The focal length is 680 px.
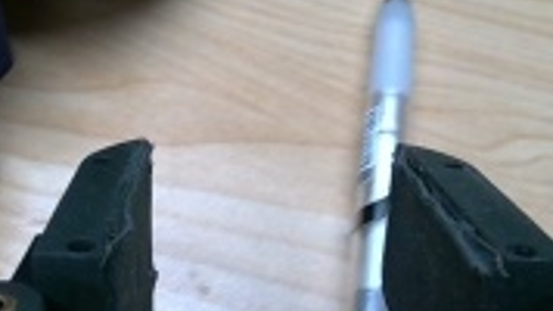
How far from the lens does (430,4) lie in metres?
0.221

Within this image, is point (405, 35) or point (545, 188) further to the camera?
point (405, 35)

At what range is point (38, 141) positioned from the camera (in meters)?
0.171

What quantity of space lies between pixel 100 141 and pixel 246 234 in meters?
0.047

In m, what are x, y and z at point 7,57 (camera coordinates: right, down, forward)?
(-0.075, -0.027, 0.183)

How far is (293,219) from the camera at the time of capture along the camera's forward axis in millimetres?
162

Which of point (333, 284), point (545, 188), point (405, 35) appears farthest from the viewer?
point (405, 35)

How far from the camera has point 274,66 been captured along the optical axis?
7.73 inches

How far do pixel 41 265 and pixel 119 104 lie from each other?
0.380 ft

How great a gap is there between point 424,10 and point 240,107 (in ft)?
0.240

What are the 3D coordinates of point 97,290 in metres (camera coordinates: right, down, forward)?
(-0.019, 0.014, 0.070)

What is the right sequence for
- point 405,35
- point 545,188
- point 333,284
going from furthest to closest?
point 405,35 > point 545,188 > point 333,284

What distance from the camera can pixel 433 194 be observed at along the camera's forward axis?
3.53 inches

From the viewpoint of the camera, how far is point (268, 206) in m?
0.164

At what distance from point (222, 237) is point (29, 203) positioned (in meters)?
0.047

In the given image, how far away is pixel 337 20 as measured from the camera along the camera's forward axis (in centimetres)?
21.3

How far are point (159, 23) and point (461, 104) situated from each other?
9.1 cm

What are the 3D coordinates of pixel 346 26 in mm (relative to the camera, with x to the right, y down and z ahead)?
(21, -39, 211)

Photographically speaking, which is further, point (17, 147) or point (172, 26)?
point (172, 26)

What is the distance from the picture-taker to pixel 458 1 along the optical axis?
224mm

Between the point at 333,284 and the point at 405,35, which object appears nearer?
the point at 333,284

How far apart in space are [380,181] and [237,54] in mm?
63

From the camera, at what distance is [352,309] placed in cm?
14.8
